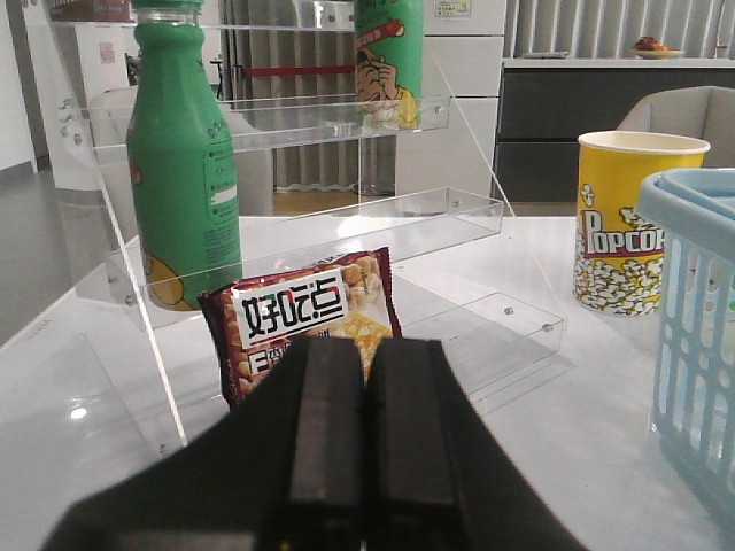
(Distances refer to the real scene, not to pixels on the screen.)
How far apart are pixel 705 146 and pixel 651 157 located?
0.231 ft

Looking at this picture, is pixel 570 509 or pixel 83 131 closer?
pixel 570 509

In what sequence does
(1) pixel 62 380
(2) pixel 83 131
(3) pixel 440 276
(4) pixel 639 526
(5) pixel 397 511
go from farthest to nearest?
(3) pixel 440 276 > (1) pixel 62 380 > (2) pixel 83 131 > (4) pixel 639 526 > (5) pixel 397 511

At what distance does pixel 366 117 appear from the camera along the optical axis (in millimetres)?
511

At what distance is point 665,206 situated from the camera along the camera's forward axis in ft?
1.068

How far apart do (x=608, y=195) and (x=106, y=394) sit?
0.489m

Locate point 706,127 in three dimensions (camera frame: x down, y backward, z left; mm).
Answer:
(-386, -1795, -1069)

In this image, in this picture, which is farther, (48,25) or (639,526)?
(48,25)

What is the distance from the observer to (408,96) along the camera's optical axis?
0.532m

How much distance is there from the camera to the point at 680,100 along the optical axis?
1.817 m

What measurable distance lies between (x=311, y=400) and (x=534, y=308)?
1.801 feet

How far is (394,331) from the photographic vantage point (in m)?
0.419

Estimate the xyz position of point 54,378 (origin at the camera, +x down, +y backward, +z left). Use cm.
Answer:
(10.9, -48.3, 26.7)

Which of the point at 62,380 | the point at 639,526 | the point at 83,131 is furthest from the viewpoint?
the point at 62,380

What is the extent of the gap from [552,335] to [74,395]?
0.423 m

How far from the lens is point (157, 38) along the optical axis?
329 mm

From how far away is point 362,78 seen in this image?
0.533 m

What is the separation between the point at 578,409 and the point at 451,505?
416 millimetres

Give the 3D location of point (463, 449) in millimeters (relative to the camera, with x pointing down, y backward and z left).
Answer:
(28, -80, -13)

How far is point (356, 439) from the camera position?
0.083 metres

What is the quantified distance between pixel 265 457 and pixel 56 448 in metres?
0.401

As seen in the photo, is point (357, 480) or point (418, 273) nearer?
point (357, 480)

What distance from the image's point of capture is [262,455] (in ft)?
0.249
